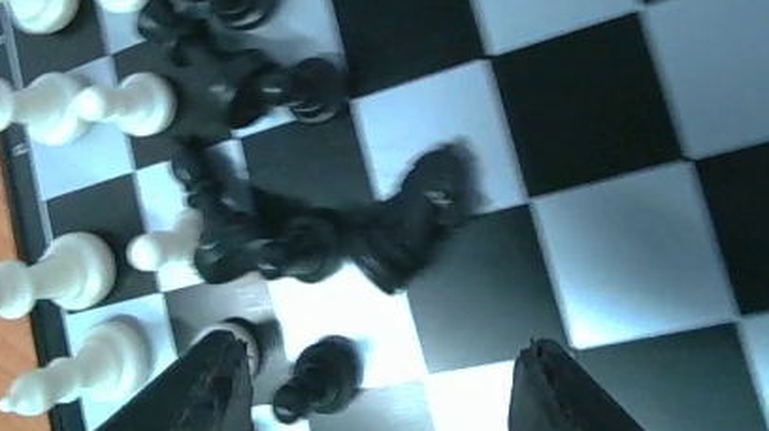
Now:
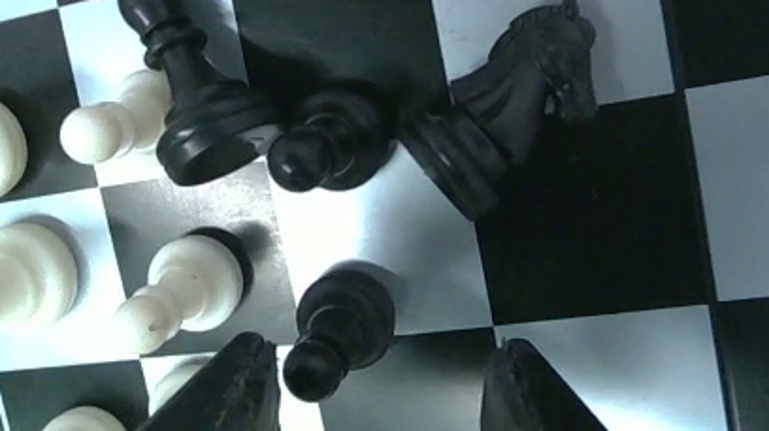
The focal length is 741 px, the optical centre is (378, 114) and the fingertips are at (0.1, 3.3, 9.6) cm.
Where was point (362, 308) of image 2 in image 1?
[332, 366]
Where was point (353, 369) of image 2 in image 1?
[329, 413]
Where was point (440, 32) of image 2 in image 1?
[369, 172]
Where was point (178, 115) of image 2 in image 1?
[204, 236]
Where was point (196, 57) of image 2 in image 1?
[216, 198]
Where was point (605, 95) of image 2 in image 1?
[479, 207]
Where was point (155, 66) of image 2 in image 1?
[193, 206]
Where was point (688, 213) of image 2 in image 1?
[547, 287]
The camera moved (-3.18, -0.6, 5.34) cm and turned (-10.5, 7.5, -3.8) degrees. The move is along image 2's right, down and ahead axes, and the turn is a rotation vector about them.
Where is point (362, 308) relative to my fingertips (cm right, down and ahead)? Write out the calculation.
In image 1: (332, 366)
Lens distortion: small
Without the rotation = (332, 366) rotated by (10.5, -7.5, 3.8) degrees = (225, 218)
Disparity in x = 225 - 362 = -137 px
Pixels from centre = 225 - 378 = -153 px
Depth = (focal length * move right - pixels from centre * move ahead) / disparity = (741 * (-3.18) - (-153) * 5.34) / (-137) = (-2356.38 - (-817.02)) / (-137) = -1539.36 / (-137) = 11.2 cm
Right of the camera = (x - centre x) * depth / focal length = (362 - 378) * 11.2 / 741 = -0.2 cm
Down from the camera = (y - centre y) * depth / focal length = (308 - 114) * 11.2 / 741 = 2.9 cm
From the fingertips = (right, down, depth) - fingertips = (-0.2, 2.9, 11.2) - (0.1, 3.3, 9.6) = (-0.3, -0.4, 1.6) cm
Would closing now pinch that exact spot? no
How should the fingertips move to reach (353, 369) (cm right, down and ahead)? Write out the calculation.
In image 1: (329, 413)
Lens distortion: small
Without the rotation = (329, 413) rotated by (10.5, -7.5, 3.8) degrees = (221, 261)
Disparity in x = 221 - 353 = -132 px
Pixels from centre = 221 - 378 = -157 px
Depth = (focal length * move right - pixels from centre * move ahead) / disparity = (741 * (-3.18) - (-157) * 5.34) / (-132) = (-2356.38 - (-838.38)) / (-132) = -1518 / (-132) = 11.5 cm
Right of the camera = (x - centre x) * depth / focal length = (353 - 378) * 11.5 / 741 = -0.4 cm
Down from the camera = (y - centre y) * depth / focal length = (369 - 114) * 11.5 / 741 = 4.0 cm
From the fingertips = (right, down, depth) - fingertips = (-0.4, 4.0, 11.5) - (0.1, 3.3, 9.6) = (-0.5, 0.7, 1.9) cm
Would closing now pinch that exact spot? maybe
